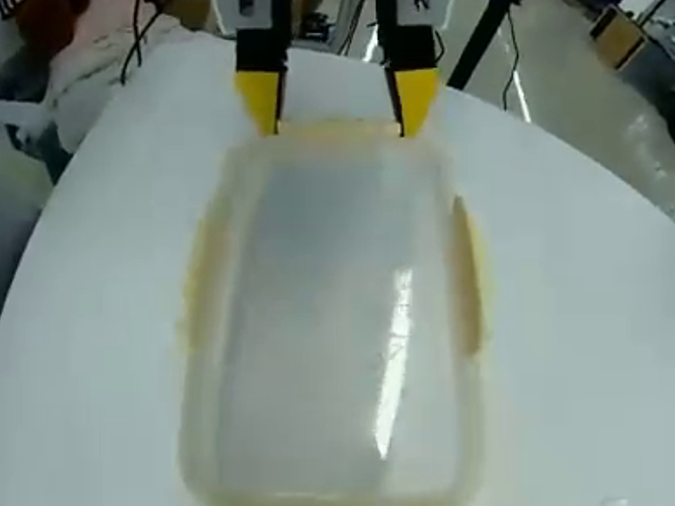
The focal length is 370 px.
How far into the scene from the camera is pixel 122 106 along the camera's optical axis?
329 mm

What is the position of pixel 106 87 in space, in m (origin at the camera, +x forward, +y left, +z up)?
(0.568, 0.434, 0.361)

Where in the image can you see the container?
(331,319)

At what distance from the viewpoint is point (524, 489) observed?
21.9 cm

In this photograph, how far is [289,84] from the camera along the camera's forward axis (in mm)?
370

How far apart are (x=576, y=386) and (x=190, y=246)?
35.4 centimetres

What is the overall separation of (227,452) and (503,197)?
339mm

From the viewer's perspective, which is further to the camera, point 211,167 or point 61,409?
point 211,167

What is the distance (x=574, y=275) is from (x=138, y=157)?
440 mm

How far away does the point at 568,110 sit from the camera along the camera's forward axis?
1999 millimetres

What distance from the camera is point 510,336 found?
277 millimetres

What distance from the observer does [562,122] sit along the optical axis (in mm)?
1891

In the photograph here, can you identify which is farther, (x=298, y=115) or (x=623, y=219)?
(x=623, y=219)

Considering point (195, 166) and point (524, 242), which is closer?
point (195, 166)

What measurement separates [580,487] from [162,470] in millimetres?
350

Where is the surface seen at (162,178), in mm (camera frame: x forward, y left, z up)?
(289, 148, 72)

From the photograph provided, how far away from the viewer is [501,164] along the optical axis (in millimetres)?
373

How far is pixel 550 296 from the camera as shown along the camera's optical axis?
305 millimetres
